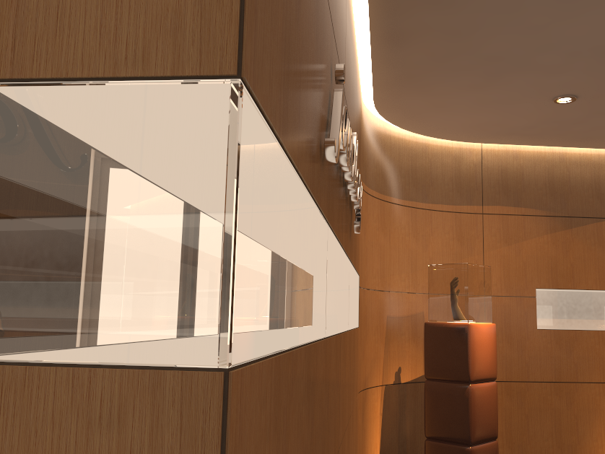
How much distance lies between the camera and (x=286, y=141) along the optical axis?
1294mm

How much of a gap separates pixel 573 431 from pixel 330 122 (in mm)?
5251

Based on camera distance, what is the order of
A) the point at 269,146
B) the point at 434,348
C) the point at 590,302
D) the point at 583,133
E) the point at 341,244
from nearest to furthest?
1. the point at 269,146
2. the point at 341,244
3. the point at 434,348
4. the point at 583,133
5. the point at 590,302

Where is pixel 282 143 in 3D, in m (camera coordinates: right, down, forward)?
(-0.04, -0.16, 1.26)

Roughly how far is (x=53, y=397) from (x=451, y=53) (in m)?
3.95

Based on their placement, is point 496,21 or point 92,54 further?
point 496,21

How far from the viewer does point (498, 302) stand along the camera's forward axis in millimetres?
6361

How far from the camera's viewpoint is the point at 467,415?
516cm

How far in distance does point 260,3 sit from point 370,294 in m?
4.68

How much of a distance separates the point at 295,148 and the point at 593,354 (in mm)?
5904

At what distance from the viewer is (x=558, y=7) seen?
143 inches

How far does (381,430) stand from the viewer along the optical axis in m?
5.60

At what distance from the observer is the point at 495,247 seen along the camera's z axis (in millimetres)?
6435

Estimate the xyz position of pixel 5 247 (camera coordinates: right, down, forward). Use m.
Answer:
(-0.42, 0.03, 0.91)

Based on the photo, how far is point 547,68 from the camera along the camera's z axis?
451 cm

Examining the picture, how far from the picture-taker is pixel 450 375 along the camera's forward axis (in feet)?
17.4

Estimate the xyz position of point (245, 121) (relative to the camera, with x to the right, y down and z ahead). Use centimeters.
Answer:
(-8, -15, 94)

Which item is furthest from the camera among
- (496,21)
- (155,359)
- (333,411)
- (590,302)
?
(590,302)

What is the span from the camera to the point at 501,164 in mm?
6560

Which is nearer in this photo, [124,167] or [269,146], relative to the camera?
[124,167]

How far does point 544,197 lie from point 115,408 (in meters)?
6.34

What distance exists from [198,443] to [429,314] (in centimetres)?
491

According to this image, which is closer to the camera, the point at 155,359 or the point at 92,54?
the point at 155,359
